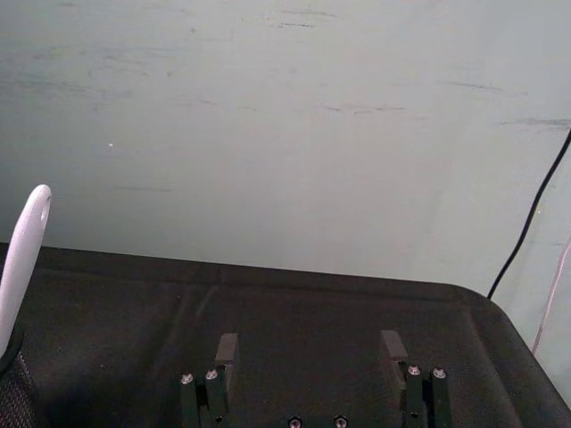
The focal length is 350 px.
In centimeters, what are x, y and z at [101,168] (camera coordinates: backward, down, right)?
(-71.3, -9.5, -37.5)

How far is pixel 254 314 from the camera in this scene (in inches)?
14.10

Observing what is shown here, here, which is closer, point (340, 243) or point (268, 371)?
point (268, 371)

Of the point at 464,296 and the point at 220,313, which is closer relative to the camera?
the point at 220,313

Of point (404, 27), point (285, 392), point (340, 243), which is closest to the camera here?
point (285, 392)

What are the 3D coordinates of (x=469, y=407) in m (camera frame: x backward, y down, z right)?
(-0.289, 0.160, 0.154)

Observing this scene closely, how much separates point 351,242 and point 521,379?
1.518 ft

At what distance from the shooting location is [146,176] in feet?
2.350

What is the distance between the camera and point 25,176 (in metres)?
0.735

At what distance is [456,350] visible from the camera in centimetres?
33.3

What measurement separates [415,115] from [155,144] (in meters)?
0.489

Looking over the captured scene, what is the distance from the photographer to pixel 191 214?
0.750m

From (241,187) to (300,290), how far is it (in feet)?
1.205

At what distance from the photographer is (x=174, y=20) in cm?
58.0

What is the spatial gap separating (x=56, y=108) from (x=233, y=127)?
34.0 cm

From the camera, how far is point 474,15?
21.60 inches

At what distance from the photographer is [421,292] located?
399 mm

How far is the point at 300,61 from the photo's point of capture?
59.7cm

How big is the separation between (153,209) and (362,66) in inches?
19.89

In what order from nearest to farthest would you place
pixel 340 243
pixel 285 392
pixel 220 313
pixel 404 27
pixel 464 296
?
pixel 285 392
pixel 220 313
pixel 464 296
pixel 404 27
pixel 340 243

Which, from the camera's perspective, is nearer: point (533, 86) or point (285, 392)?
point (285, 392)

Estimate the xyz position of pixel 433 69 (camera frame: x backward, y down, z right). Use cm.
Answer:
(-58.8, -24.6, 25.0)

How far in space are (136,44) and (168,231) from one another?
37.5 centimetres
